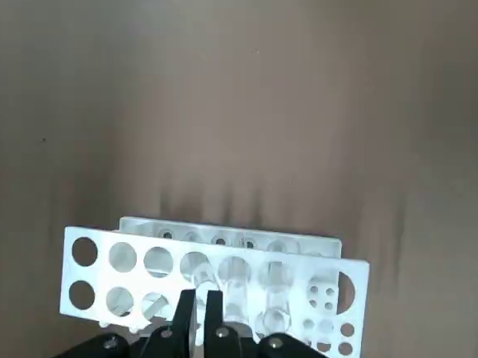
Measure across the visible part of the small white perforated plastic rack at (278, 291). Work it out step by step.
True size: about 21.7 cm
Edge pixels: (63, 261), (364, 305)
Apparent size = sqrt((364 - 63)^2 + (305 - 261)^2) = 304 px
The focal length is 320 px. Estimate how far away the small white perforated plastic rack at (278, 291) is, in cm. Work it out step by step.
Depth = focal length * true size / apparent size = 320 * 21.7 / 304 = 22.8 cm
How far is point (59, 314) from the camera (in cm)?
35.4
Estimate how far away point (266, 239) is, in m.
0.31
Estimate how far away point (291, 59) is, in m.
0.30
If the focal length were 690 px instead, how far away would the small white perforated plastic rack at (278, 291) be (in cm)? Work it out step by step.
Depth = focal length * true size / apparent size = 690 * 21.7 / 304 = 49.3 cm
